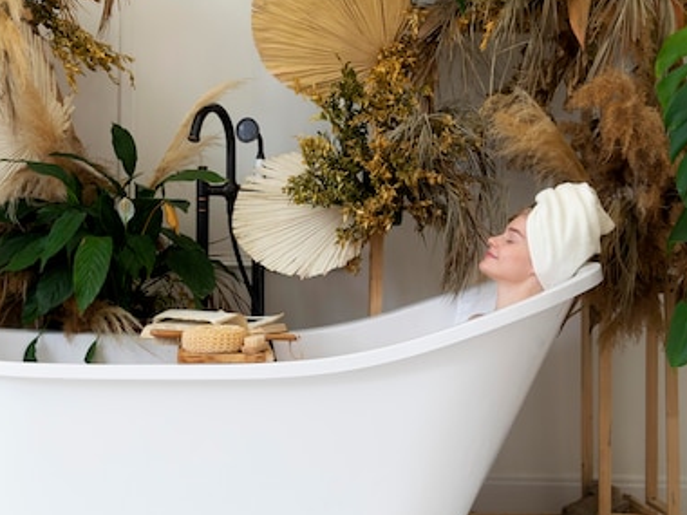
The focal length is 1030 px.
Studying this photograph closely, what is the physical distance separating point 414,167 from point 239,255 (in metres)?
0.50

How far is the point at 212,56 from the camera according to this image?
8.90ft

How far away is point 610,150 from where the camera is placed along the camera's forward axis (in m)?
2.21

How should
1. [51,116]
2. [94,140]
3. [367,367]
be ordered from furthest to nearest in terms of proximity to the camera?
[94,140], [51,116], [367,367]

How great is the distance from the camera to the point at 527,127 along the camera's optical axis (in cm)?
216

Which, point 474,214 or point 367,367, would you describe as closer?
point 367,367

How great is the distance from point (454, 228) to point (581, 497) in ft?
2.81

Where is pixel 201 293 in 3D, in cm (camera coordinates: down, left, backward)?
(8, 32, -229)

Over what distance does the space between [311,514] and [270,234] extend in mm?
723

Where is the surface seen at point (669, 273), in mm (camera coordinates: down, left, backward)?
(37, -736, -2388)

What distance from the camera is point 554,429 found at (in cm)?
280

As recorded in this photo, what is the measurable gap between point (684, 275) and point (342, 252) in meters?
0.77

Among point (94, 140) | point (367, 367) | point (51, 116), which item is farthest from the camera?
point (94, 140)

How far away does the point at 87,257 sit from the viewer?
2119 mm

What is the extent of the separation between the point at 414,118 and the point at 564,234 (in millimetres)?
473

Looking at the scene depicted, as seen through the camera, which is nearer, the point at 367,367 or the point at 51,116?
the point at 367,367

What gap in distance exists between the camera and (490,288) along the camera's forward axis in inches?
91.2

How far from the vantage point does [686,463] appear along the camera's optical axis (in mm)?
2822

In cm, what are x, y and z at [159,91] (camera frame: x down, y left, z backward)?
(-44, 49, -271)

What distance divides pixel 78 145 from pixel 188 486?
904 millimetres

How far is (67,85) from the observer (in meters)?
2.67

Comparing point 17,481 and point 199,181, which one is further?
point 199,181

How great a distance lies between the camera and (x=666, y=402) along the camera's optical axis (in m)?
2.58
